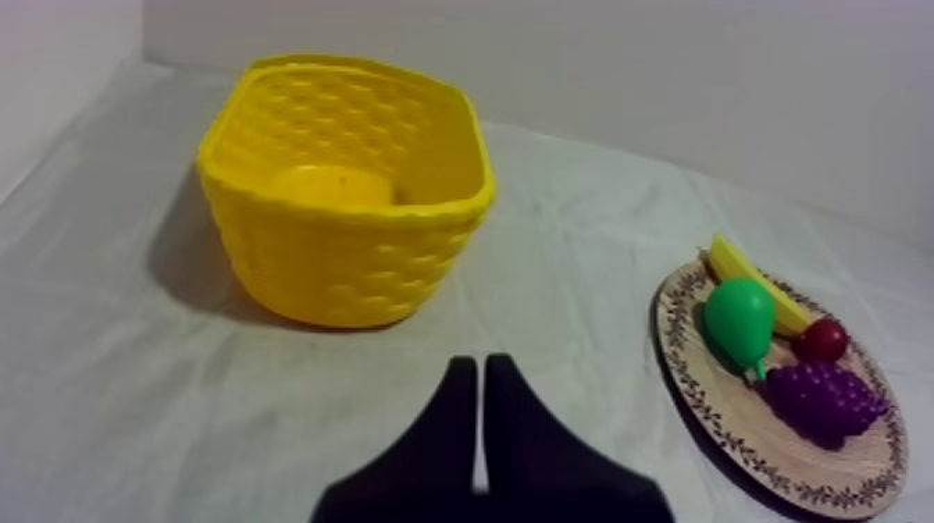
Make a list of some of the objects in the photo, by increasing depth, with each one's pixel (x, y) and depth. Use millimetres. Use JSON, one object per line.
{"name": "yellow basket", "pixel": [313, 262], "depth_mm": 306}
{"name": "round patterned plate", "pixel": [861, 479], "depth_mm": 352}
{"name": "purple toy grapes", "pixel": [826, 401], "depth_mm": 373}
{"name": "green toy pear", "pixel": [740, 316], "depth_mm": 429}
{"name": "red toy fruit", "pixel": [826, 340], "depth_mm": 448}
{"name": "yellow toy banana", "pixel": [726, 260], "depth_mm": 516}

